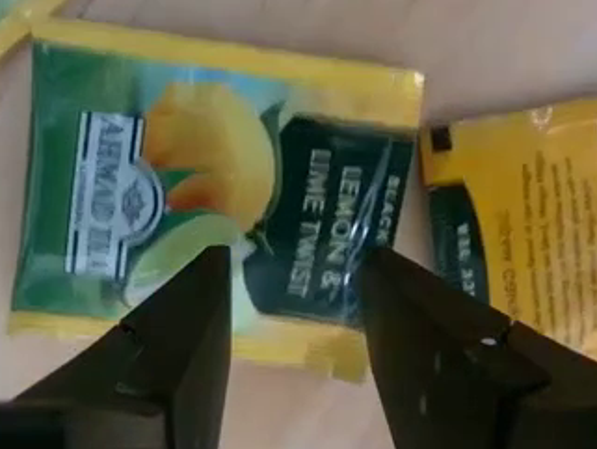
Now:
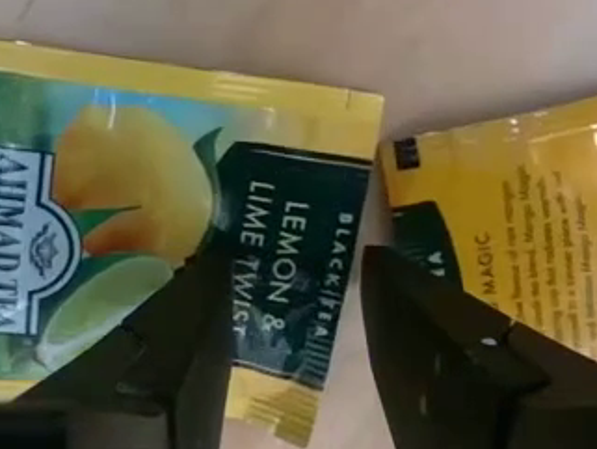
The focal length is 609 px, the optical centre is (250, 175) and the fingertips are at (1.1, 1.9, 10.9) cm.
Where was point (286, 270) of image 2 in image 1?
[343, 229]
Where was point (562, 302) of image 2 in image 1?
[570, 273]
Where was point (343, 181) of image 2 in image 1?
[390, 149]
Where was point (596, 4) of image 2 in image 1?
out of view
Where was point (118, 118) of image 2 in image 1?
[199, 91]
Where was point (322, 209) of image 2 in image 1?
[373, 174]
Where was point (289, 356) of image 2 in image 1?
[344, 308]
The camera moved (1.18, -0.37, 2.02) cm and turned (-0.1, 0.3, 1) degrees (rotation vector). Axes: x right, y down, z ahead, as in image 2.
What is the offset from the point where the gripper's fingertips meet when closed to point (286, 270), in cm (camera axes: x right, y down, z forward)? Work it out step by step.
In image 1: (343, 229)
Lens distortion: small
Without the rotation = (343, 229) rotated by (0.1, -0.3, -1) degrees = (341, 226)
Shift in x = 341 - 286 = 55 px
Pixels from centre = 341 - 250 = 91 px
Depth = (focal length × move right - pixels from centre × move ahead) / shift = (609 × 1.18 - 91 × 2.02) / 55 = (718.62 - 183.82) / 55 = 534.8 / 55 = 9.7 cm
Right of the camera = (x - centre x) × depth / focal length = (286 - 250) × 9.7 / 609 = 0.6 cm
Down from the camera = (y - centre y) × depth / focal length = (270 - 175) × 9.7 / 609 = 1.5 cm
From the fingertips = (right, down, depth) - fingertips = (0.6, 1.5, 9.7) - (1.1, 1.9, 10.9) = (-0.5, -0.4, -1.2) cm
Would closing now pinch that exact spot? yes
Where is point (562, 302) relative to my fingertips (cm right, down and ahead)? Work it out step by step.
In image 1: (570, 273)
Lens distortion: small
Without the rotation = (570, 273) rotated by (0.1, -0.3, -1) degrees = (568, 266)
Shift in y = 266 - 302 = -36 px
Pixels from centre = 266 - 175 = 91 px
Depth = (focal length × move down - pixels from centre × move ahead) / shift = (609 × (-0.37) - 91 × 2.02) / (-36) = (-225.33 - 183.82) / (-36) = -409.15 / (-36) = 11.4 cm
Right of the camera = (x - centre x) × depth / focal length = (562 - 250) × 11.4 / 609 = 5.8 cm
Down from the camera = (y - centre y) × depth / focal length = (302 - 175) × 11.4 / 609 = 2.4 cm
From the fingertips = (right, down, depth) - fingertips = (5.8, 2.4, 11.4) - (1.1, 1.9, 10.9) = (4.7, 0.5, 0.5) cm
Would closing now pinch that exact spot? maybe
